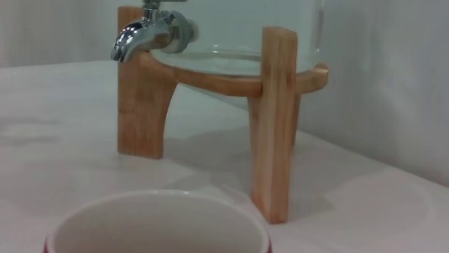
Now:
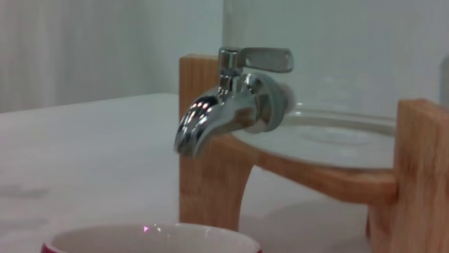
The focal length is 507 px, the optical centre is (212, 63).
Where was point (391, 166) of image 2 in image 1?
[259, 73]
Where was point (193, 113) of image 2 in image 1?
[123, 35]
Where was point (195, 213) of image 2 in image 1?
[130, 127]
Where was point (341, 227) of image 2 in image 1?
[244, 144]
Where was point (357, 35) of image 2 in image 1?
out of view
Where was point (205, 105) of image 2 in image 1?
[132, 29]
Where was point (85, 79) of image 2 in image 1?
[37, 53]
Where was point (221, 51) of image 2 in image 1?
out of view
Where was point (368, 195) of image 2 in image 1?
[242, 90]
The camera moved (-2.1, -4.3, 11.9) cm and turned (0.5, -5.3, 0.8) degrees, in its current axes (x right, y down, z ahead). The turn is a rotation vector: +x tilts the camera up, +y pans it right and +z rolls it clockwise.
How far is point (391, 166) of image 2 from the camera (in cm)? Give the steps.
Match in image 1: (259, 73)
Lens distortion: small
Without the rotation = (259, 73) rotated by (-0.5, 5.3, -0.8) degrees = (307, 77)
Shift in y = 77 - 166 = -89 px
Pixels from centre = 77 - 63 = 14 px
Depth = (focal length * move down - pixels from centre * move ahead) / shift = (507 * (-4.3) - 14 * 11.9) / (-89) = (-2180.1 - 166.6) / (-89) = -2346.7 / (-89) = 26.4 cm
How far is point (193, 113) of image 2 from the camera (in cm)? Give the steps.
Match in image 1: (123, 35)
Lens distortion: small
Without the rotation = (123, 35) rotated by (-0.5, 5.3, -0.8) degrees = (170, 41)
Shift in y = 41 - 113 = -72 px
Pixels from centre = 41 - 63 = -22 px
Depth = (focal length * move down - pixels from centre * move ahead) / shift = (507 * (-4.3) - (-22) * 11.9) / (-72) = (-2180.1 - (-261.8)) / (-72) = -1918.3 / (-72) = 26.6 cm
